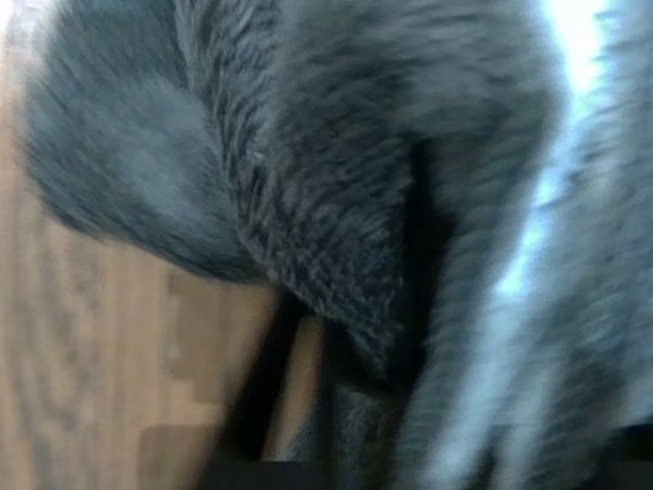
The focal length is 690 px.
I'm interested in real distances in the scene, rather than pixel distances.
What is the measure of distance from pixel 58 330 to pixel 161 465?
42 mm

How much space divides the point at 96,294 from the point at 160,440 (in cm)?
4.0

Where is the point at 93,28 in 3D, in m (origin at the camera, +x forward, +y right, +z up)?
(0.138, -0.046, 0.042)

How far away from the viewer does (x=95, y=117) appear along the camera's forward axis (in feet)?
0.456

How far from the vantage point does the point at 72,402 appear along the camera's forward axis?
173 millimetres

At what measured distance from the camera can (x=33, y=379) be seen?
0.563 ft

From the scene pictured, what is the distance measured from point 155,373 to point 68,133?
0.063 m

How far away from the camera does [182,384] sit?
0.172m

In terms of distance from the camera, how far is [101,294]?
0.555 ft

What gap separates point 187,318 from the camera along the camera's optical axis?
17.0cm

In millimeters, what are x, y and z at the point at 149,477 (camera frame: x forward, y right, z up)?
(175, -45, -59)

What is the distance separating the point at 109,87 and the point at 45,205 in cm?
4.1

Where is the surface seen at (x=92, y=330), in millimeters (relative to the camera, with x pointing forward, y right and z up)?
(170, -57, -21)

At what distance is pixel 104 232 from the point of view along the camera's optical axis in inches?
6.06

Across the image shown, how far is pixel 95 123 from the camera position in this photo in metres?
0.139

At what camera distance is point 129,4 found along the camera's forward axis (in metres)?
0.135

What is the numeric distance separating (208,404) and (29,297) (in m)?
0.050
